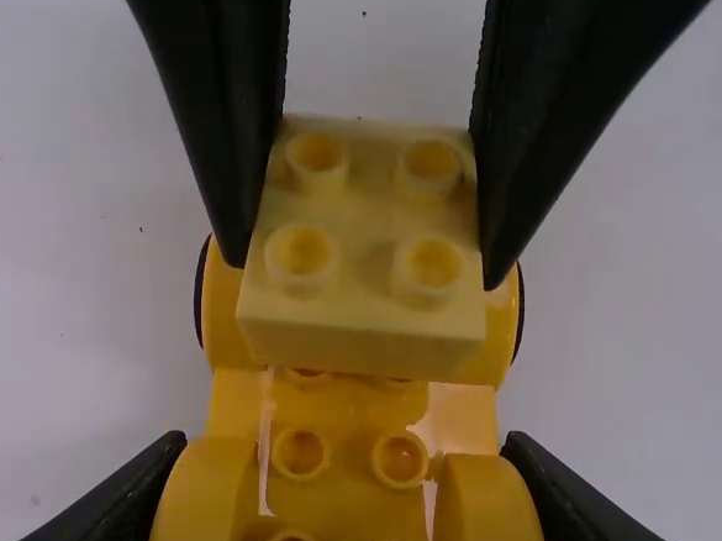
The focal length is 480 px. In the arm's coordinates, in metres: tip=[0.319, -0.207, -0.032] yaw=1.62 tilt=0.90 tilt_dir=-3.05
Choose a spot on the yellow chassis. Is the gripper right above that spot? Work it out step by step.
Yellow chassis: at (348, 498)
Spot straight below the gripper: (340, 461)
Offset right in the picture: about 0.003 m
Offset up in the picture: about -0.007 m
Picture right, in the arm's axes = (cos(yaw), sin(yaw)) = (cos(1.62), sin(1.62)) = (-0.049, 0.999)
Picture up, in the arm's axes = (-sin(yaw), cos(yaw)) = (-0.999, -0.049)
Move = offset right * picture right + offset up * picture up = 0.003 * (-0.049, 0.999) + (-0.007) * (-0.999, -0.049) = (0.007, 0.003) m
Goal = tip + move = (0.319, -0.207) + (0.007, 0.003) = (0.326, -0.204) m
Distance to move = sqrt(0.007^2 + 0.003^2) = 0.008 m
Lined up (within 0.02 m)? 0.008 < 0.02, so yes
